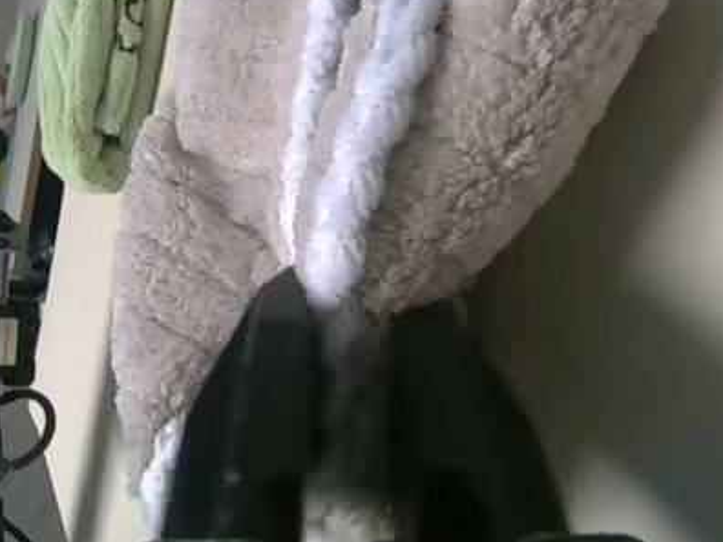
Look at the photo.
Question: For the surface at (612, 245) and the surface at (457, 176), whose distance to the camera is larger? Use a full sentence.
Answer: Between the surface at (612, 245) and the surface at (457, 176), the more distant from the lens is the surface at (612, 245).

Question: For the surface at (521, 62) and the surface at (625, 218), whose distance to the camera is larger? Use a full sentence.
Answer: Between the surface at (521, 62) and the surface at (625, 218), the more distant from the lens is the surface at (625, 218).

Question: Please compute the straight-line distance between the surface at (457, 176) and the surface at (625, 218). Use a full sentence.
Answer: The surface at (625, 218) lies at a distance from the surface at (457, 176) of about 4.2 cm.

